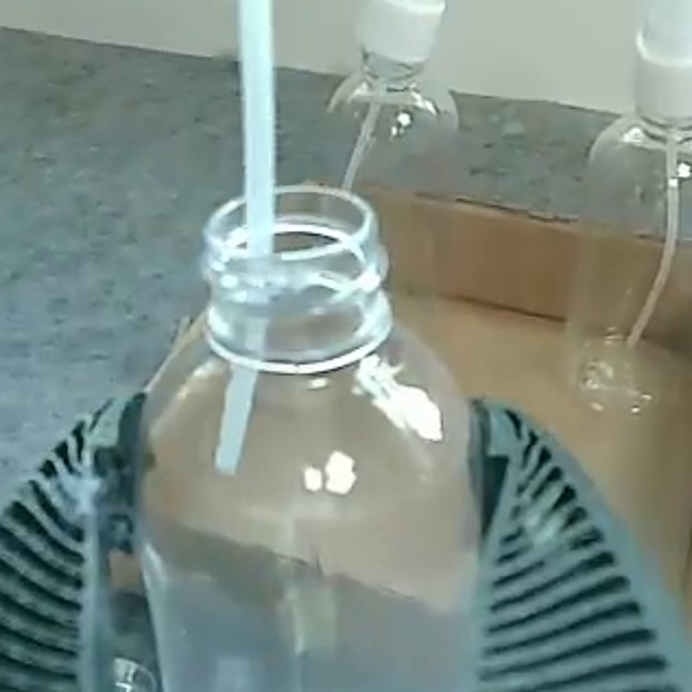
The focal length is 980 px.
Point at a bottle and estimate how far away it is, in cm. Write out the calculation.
Position in the image: (308, 557)
Endpoints: (140, 472), (476, 472)
Apparent size = 476 - 140 = 336 px
Physical size ≈ 3.7 cm
Distance = focal length · physical size / apparent size = 980 · 3.7 / 336 = 10.8 cm
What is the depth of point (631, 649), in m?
0.083
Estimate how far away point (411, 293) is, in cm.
35.2
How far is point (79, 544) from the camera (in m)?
0.097
